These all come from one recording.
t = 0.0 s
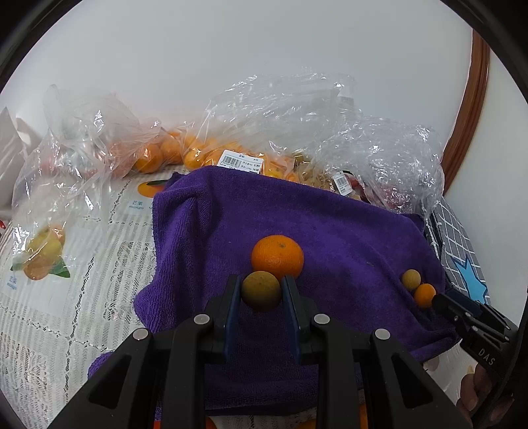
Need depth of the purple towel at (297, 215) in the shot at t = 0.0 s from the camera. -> 24 cm.
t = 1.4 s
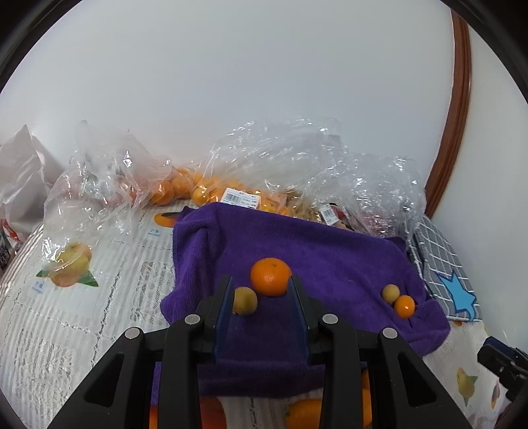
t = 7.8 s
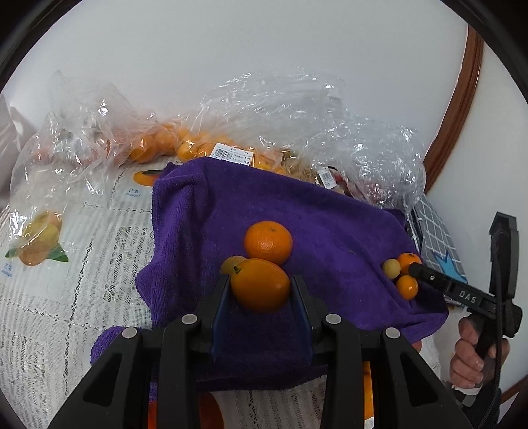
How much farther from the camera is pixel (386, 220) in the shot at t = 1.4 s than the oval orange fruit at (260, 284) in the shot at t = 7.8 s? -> 25 cm.
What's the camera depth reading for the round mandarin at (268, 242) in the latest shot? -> 16 cm.
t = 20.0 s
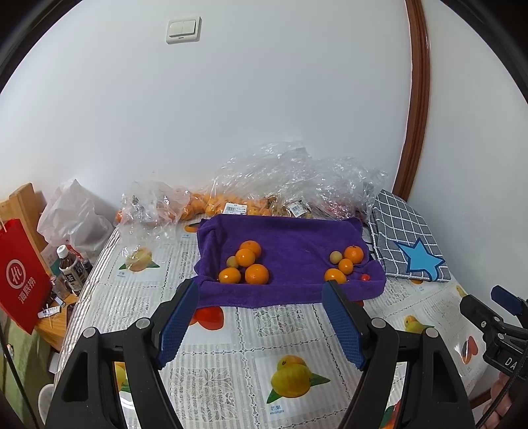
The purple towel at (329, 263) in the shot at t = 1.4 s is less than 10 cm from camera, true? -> Nope.
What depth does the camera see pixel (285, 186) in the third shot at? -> 25 cm.
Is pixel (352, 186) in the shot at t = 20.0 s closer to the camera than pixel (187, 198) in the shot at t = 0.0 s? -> Nope.
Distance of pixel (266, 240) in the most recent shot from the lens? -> 44 cm.
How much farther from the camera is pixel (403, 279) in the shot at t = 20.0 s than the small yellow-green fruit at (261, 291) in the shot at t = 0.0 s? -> 25 cm.
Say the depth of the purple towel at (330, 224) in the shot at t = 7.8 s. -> 26 cm.
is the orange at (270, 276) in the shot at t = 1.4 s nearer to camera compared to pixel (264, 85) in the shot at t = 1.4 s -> Yep.
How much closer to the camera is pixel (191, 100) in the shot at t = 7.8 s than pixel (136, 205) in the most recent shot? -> 12 cm.
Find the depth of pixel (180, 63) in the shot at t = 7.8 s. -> 23 cm.
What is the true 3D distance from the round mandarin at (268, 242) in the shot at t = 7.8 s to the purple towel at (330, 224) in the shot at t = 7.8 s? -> 13 cm.
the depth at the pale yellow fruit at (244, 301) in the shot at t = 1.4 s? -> 17 cm.
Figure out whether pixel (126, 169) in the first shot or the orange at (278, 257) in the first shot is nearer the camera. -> The orange at (278, 257) in the first shot.
